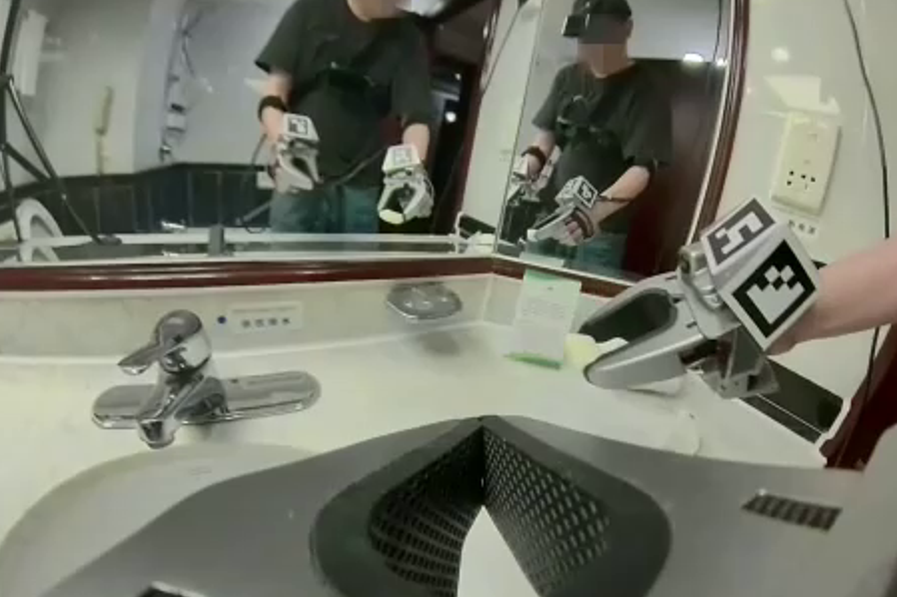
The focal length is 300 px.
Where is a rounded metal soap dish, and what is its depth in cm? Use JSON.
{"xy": [424, 302], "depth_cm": 42.6}
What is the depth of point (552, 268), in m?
0.528
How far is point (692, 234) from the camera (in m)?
0.481
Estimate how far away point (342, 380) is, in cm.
35.4
